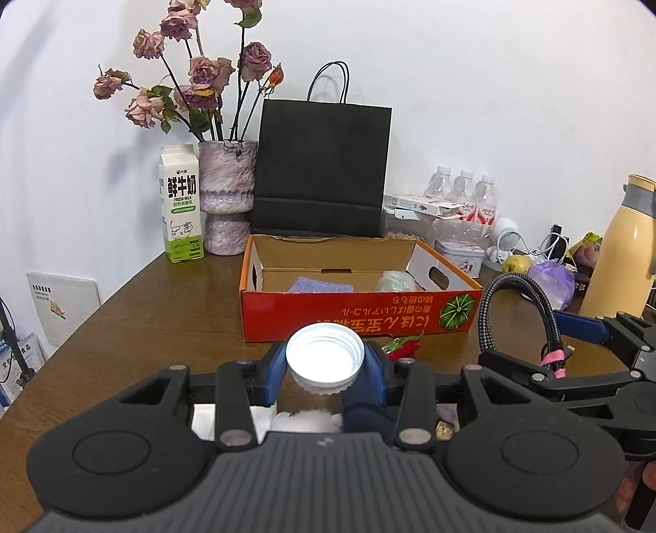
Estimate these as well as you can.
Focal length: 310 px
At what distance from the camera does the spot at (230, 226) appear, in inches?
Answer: 23.9 inches
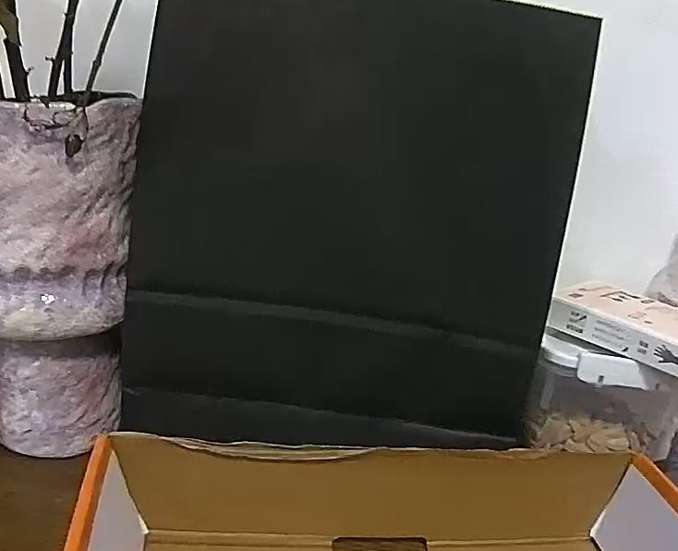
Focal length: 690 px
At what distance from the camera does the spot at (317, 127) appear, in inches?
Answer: 15.2 inches
